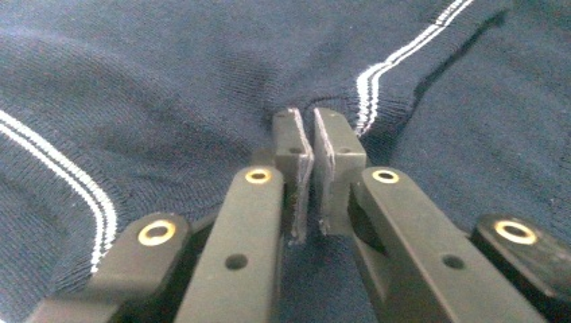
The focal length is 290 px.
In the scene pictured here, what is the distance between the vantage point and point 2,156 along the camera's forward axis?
0.376 feet

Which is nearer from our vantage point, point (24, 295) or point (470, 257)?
point (470, 257)

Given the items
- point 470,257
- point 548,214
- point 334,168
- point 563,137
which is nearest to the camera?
point 470,257

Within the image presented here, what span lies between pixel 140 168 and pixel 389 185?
102 millimetres

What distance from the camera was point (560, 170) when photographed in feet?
0.477

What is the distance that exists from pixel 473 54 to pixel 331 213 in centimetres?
16.2

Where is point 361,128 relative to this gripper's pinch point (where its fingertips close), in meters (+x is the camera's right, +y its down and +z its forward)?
(0.030, -0.010, 0.024)

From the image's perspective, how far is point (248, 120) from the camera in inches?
5.66

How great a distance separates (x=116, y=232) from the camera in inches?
4.14

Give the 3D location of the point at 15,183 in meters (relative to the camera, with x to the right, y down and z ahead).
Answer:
(-0.106, 0.009, 0.114)

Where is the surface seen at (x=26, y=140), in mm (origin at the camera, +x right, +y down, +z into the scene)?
(-104, -8, 117)

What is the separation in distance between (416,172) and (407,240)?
95 mm

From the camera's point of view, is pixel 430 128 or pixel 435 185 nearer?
pixel 435 185

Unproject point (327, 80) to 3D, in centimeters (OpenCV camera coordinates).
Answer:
(2.2, -4.2, 15.0)

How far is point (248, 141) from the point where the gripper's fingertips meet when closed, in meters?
0.036

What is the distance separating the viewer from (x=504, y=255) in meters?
0.060

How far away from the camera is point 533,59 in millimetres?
183

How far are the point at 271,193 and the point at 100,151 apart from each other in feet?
0.292

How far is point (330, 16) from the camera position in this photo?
0.603ft

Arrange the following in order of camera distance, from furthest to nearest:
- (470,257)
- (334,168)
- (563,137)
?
(563,137)
(334,168)
(470,257)

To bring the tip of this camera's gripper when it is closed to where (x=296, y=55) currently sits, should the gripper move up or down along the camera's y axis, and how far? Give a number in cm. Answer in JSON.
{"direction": "up", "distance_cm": 5.4}

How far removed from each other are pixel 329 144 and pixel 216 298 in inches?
2.36

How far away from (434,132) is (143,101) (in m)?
0.151

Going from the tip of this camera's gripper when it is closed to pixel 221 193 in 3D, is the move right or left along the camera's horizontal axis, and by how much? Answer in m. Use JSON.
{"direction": "left", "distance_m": 0.032}

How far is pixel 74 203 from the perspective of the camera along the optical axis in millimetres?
110

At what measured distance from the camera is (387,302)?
67 millimetres

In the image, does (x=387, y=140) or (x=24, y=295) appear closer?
(x=24, y=295)
